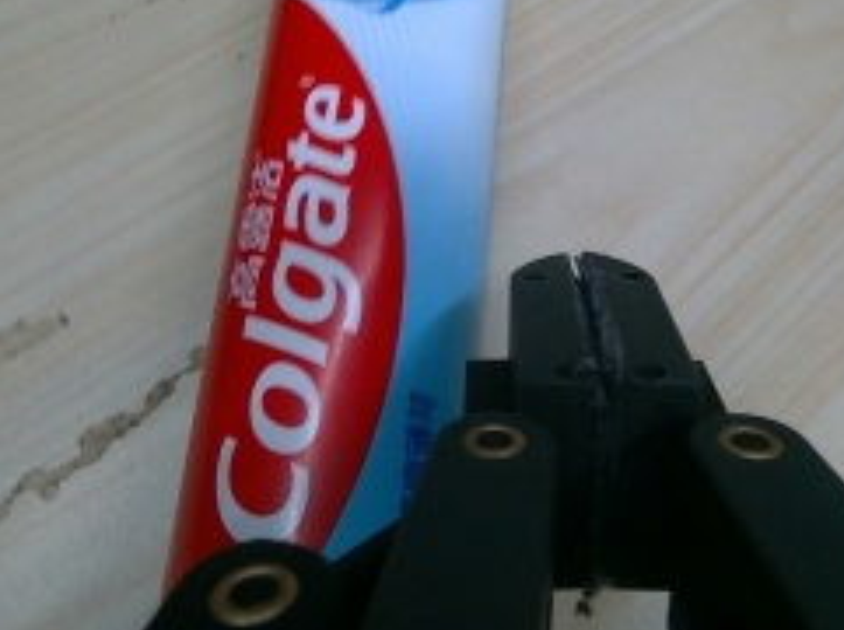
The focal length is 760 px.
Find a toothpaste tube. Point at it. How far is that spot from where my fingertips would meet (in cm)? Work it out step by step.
Where the fingertips would meet: pixel (572, 316), depth ~ 11.4 cm
Toothpaste tube: pixel (355, 264), depth ~ 11.6 cm
Forward = object depth - fingertip depth = 11.6 - 11.4 = 0.2 cm
Right of the fingertips ~ -3.3 cm
Down from the fingertips ~ -0.8 cm
Straight-line distance = sqrt(forward**2 + right**2 + down**2) = sqrt(0.2**2 + (-3.3)**2 + (-0.8)**2) = 3.4 cm
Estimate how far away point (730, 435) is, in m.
0.073
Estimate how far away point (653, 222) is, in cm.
15.2
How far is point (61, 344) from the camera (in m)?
0.134
